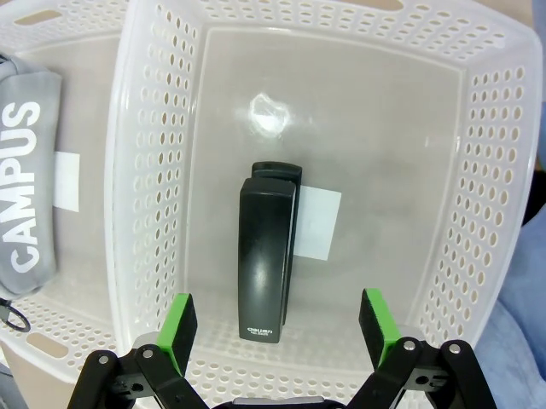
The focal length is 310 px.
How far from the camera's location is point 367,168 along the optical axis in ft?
0.65

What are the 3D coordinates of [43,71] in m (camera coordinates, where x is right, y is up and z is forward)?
(-0.181, 0.110, 0.177)

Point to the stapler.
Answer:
(267, 251)

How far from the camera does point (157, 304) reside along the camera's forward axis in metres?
0.20

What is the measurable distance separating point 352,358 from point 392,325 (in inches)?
6.13

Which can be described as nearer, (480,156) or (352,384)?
(480,156)

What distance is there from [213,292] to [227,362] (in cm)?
6.6

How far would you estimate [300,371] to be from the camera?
0.790ft

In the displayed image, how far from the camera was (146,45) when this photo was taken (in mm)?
133

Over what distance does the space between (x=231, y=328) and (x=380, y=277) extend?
0.12 metres

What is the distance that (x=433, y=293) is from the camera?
19.7 centimetres

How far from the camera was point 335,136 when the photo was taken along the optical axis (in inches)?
7.75

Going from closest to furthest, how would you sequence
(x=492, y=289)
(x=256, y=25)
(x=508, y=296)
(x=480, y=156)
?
(x=492, y=289) → (x=480, y=156) → (x=256, y=25) → (x=508, y=296)

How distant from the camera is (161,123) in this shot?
0.17 meters

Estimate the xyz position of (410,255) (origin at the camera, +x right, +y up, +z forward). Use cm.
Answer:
(10.0, -3.3, 20.9)

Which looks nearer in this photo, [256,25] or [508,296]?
[256,25]

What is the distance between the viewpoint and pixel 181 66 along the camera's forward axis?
17.4cm

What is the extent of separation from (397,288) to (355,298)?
33mm
